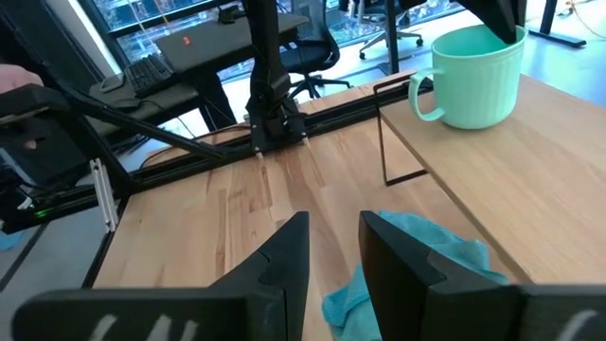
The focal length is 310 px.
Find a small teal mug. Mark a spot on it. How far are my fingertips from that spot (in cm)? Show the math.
Where the fingertips would meet: pixel (338, 225), depth ≈ 10.9 cm
Small teal mug: pixel (476, 69), depth ≈ 29.5 cm
Forward = object depth − fingertip depth = 29.5 − 10.9 = 18.6 cm
Right of the fingertips ≈ 15.2 cm
Down from the fingertips ≈ -11.8 cm
Distance = √(forward² + right² + down²) = √(18.6² + 15.2² + (-11.8)²) = 26.8 cm
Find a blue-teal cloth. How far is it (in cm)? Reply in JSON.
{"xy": [347, 312], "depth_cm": 32.6}
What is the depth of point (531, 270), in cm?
21.4
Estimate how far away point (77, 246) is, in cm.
196.7
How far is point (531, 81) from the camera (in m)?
0.395
